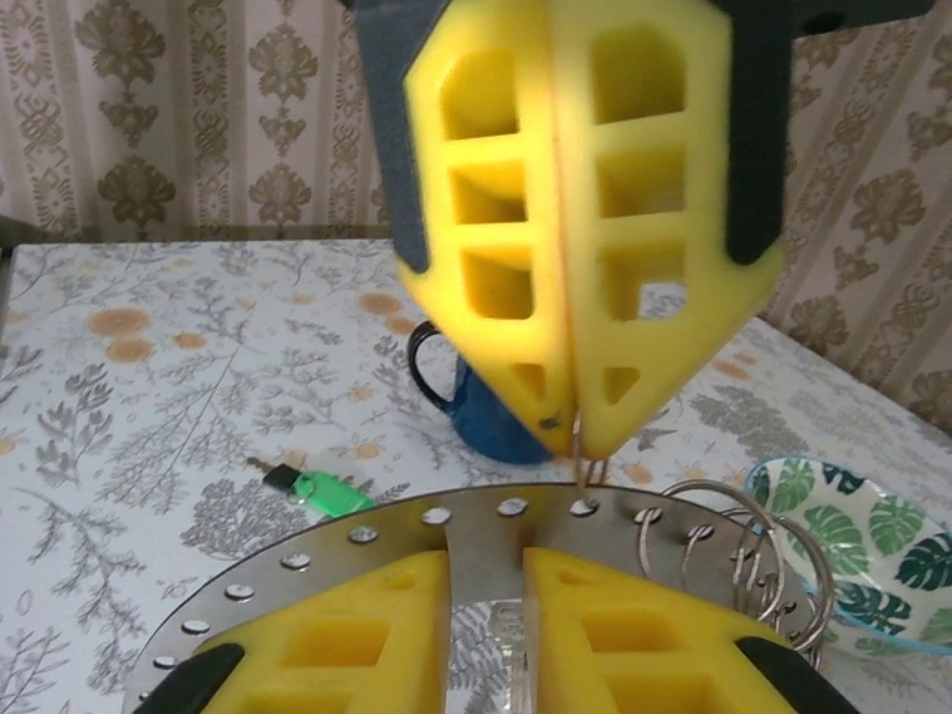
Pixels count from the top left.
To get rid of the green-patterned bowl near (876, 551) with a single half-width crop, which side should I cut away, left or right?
Right.
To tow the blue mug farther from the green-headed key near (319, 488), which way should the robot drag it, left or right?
Right.
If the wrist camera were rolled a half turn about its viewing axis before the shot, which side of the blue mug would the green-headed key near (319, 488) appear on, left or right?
Right.
